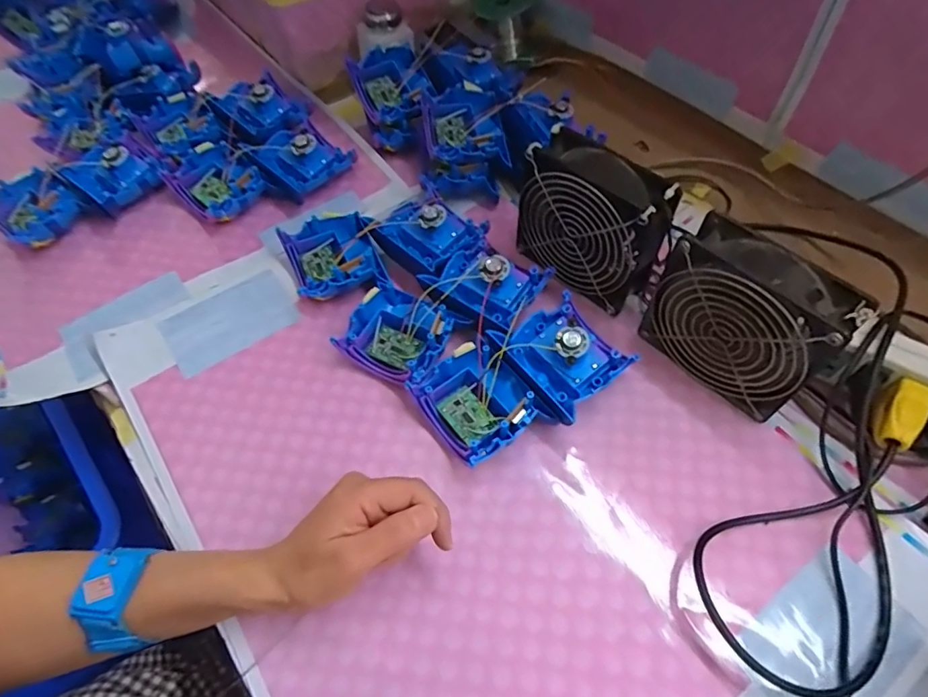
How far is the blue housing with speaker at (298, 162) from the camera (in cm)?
54.7
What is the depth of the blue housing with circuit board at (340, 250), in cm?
47.7
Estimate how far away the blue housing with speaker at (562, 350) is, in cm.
41.3
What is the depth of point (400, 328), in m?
0.415
